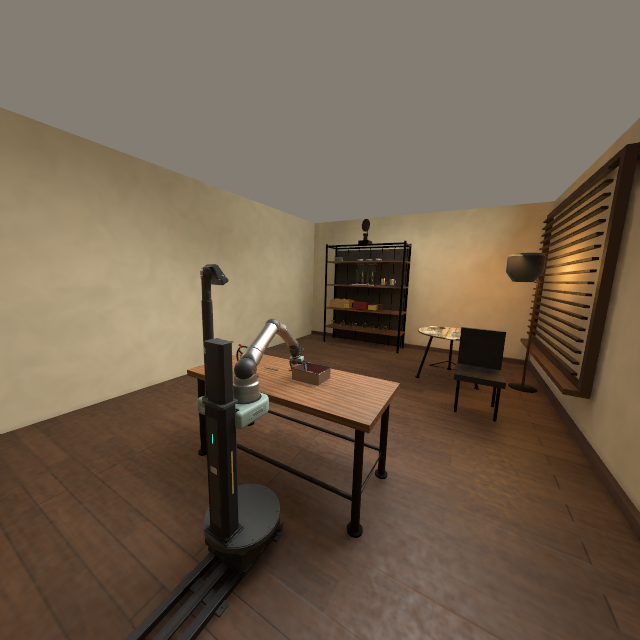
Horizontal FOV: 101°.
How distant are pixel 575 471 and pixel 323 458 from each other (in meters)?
2.139

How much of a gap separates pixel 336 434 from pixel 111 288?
315.3 centimetres

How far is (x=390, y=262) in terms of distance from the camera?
5693 mm

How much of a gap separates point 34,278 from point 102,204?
3.500 ft

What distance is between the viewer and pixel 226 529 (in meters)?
1.331

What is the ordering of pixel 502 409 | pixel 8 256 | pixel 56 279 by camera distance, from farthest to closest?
pixel 502 409 > pixel 56 279 > pixel 8 256

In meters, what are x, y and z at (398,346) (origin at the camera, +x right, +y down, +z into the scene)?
(1.680, 0.567, 5.674)

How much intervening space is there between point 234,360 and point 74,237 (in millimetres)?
2296

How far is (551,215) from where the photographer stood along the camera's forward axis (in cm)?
407.5

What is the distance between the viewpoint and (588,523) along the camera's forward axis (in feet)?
5.782

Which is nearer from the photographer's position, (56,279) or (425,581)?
(425,581)

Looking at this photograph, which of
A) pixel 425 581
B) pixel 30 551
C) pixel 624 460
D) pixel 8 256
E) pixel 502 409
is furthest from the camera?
pixel 502 409

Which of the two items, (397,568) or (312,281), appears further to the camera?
(312,281)

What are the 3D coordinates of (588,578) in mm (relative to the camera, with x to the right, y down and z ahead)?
(1451, 1397, 1433)

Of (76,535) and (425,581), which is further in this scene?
(76,535)

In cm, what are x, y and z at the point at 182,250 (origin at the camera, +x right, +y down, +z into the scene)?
(-205.4, -103.8, 396.0)

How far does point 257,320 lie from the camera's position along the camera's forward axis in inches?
217.23

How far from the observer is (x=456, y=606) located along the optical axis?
1295 mm

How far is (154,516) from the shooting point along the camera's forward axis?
1.735m

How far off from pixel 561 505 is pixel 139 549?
279.5 centimetres

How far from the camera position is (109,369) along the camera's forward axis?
10.806ft

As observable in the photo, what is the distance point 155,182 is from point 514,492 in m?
5.069

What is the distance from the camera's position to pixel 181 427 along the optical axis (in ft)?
9.023
